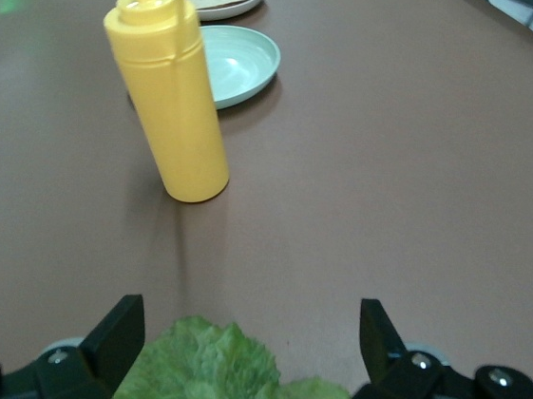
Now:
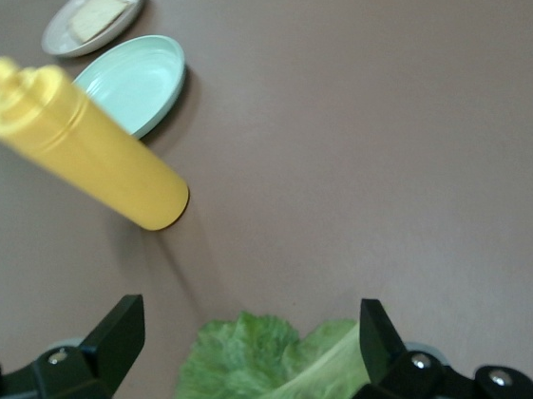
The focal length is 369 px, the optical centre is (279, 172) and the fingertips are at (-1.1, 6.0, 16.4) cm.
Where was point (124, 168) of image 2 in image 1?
[194, 125]
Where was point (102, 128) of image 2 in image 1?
[200, 78]
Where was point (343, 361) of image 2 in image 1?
out of view
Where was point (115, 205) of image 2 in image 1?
[158, 155]
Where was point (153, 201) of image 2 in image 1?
[193, 172]
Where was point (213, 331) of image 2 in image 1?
[195, 327]
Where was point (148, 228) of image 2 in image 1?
[172, 195]
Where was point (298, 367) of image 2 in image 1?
out of view
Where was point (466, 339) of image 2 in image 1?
out of view
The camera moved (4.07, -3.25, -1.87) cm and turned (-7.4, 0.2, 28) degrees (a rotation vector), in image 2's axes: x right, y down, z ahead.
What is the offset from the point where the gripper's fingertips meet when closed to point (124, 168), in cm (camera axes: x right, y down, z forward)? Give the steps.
Match in image 1: (194, 125)
Lens distortion: small
Corrected for the turn = (194, 125) rotated by (7.4, -0.2, -28) degrees = (167, 125)
Parallax in x = 167 − 124 = 43 px
Pixels from centre = 167 − 279 = -112 px
Depth = (focal length × move right − pixels from centre × move ahead) ÷ parallax = (369 × 4.07 − (-112) × (-1.87)) ÷ 43 = (1501.83 − 209.44) ÷ 43 = 1292.39 ÷ 43 = 30.1 cm
Right of the camera = (x − centre x) × depth ÷ focal length = (124 − 279) × 30.1 ÷ 369 = -12.6 cm
Down from the camera = (y − centre y) × depth ÷ focal length = (168 − 172) × 30.1 ÷ 369 = -0.3 cm
Offset = (right, down, depth) − fingertips = (-12.6, -0.3, 30.1) − (-1.1, 6.0, 16.4) = (-11.5, -6.3, 13.7) cm
Between the fingers? no
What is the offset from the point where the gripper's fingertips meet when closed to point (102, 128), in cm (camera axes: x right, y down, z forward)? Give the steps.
Match in image 1: (200, 78)
Lens distortion: small
Corrected for the turn = (200, 78) rotated by (7.4, -0.2, -28) degrees = (148, 78)
Parallax in y = 78 − 128 = -50 px
Pixels from centre = 78 − 172 = -94 px
Depth = (focal length × move down − pixels from centre × move ahead) ÷ parallax = (369 × (-3.25) − (-94) × (-1.87)) ÷ (-50) = (-1199.25 − 175.78) ÷ (-50) = -1375.03 ÷ (-50) = 27.5 cm
Right of the camera ≈ -13.4 cm
Down from the camera ≈ -3.3 cm
Offset = (right, down, depth) − fingertips = (-13.4, -3.3, 27.5) − (-1.1, 6.0, 16.4) = (-12.3, -9.3, 11.1) cm
Between the fingers? no
